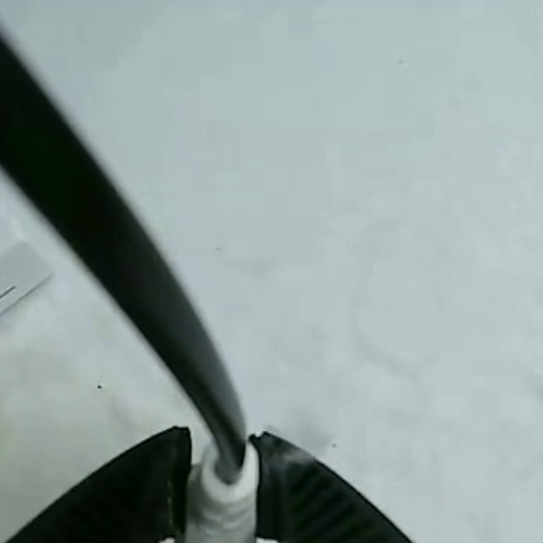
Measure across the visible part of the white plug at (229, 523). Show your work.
Real span ≈ 1.2 cm
Opposite edges: (187, 523), (256, 524)
Apparent span = √((256 − 187)² + (524 − 523)²) = 69 px
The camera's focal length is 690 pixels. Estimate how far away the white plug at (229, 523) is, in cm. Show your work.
Depth = focal length × real span / apparent span = 690 × 1.2 / 69 = 12.0 cm
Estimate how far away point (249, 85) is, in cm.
28.7
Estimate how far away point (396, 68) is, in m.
0.275
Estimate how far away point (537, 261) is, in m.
0.226
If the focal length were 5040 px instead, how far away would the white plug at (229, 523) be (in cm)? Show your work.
Depth = focal length × real span / apparent span = 5040 × 1.2 / 69 = 87.7 cm
